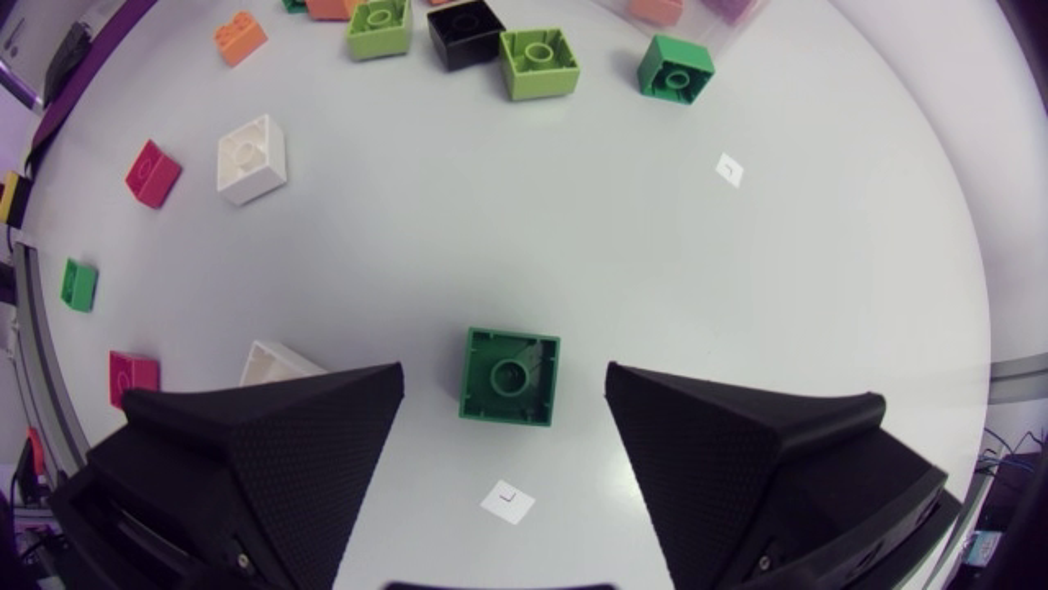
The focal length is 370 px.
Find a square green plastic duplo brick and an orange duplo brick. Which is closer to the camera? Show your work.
Square green plastic duplo brick: pixel (511, 359), depth ≈ 12.4 cm
Orange duplo brick: pixel (238, 35), depth ≈ 15.6 cm
Depths: 12.4 < 15.6
Closer: square green plastic duplo brick
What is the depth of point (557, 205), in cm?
15.9
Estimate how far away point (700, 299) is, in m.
0.154
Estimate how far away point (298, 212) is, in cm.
15.3
